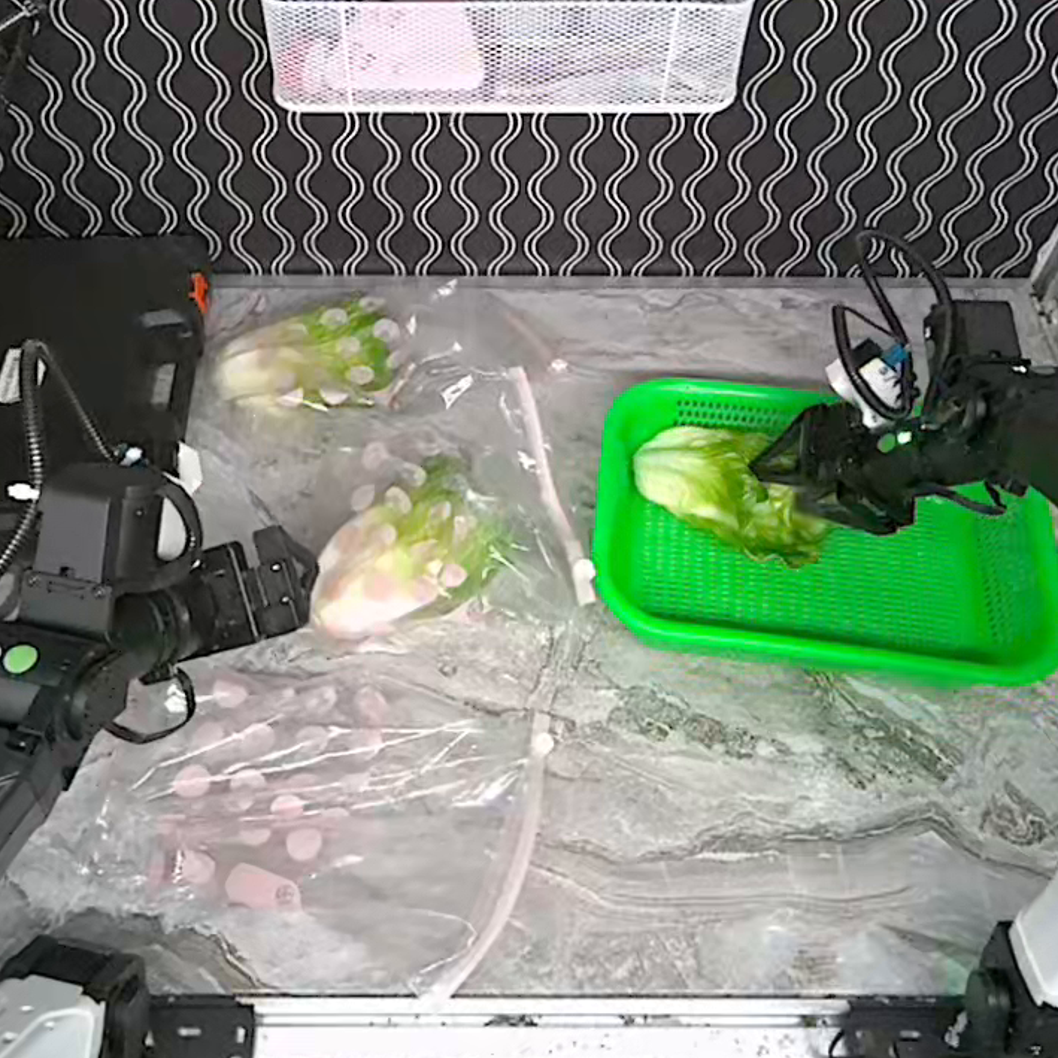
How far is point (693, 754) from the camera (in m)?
0.90
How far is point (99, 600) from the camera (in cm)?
58.3
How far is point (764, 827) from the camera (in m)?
0.87
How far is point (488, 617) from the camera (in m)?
0.90
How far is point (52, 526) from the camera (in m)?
0.58
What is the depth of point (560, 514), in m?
0.95
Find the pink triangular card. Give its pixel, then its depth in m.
(387, 49), 0.893 m
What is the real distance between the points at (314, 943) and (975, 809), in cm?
51.9
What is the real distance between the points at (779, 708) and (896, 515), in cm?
18.9
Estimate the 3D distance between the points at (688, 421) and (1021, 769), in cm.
39.2
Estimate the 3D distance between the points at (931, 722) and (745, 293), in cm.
49.9
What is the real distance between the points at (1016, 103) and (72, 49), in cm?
91.6
